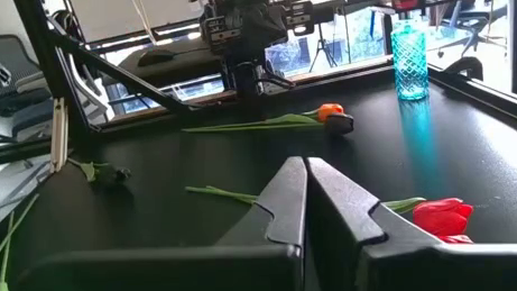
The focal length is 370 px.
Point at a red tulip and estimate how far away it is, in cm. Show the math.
Pixel: (442, 215)
Endpoints: (441, 200), (445, 236)
Size in pixels = √((445 − 441)² + (236 − 200)²) = 36 px
True size ≈ 2.9 cm
Distance = focal length × true size ÷ size in pixels = 370 × 2.9 ÷ 36 = 29.8 cm
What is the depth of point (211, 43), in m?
0.57
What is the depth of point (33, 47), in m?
0.69
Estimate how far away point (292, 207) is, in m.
0.07
